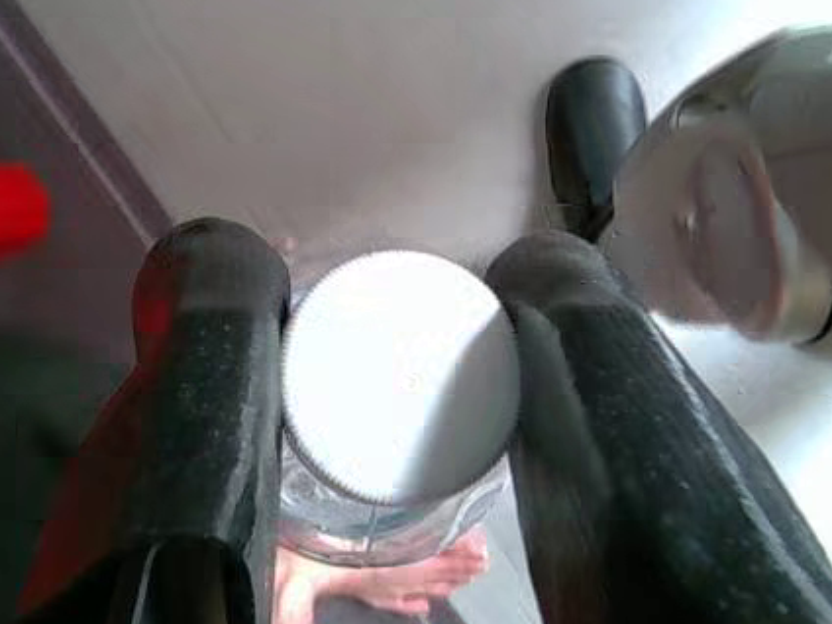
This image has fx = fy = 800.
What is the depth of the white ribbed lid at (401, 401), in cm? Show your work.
Real size ≈ 2.6 cm
Edge pixels: (401, 252), (401, 503)
Size in pixels = 503 - 252 = 251 px
Depth = focal length · real size / size in pixels = 800 · 2.6 / 251 = 8.3 cm
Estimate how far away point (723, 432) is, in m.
0.06
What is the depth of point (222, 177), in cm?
65.5
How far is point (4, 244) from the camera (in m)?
0.63
